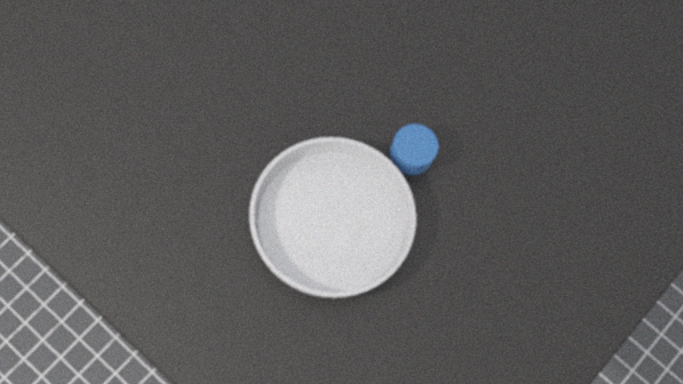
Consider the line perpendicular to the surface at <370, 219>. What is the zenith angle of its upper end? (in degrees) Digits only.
0
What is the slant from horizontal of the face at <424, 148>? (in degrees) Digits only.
0
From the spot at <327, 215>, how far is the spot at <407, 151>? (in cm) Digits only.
8
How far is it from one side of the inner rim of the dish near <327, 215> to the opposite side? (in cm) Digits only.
12
